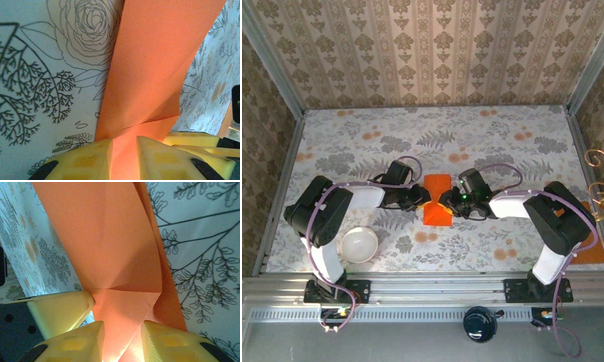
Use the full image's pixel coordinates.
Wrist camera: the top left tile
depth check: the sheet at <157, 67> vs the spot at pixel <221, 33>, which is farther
spot at pixel <221, 33>
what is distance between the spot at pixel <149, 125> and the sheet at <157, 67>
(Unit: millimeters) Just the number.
49
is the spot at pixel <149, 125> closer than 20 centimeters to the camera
Yes.
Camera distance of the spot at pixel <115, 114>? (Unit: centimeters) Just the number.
8.6
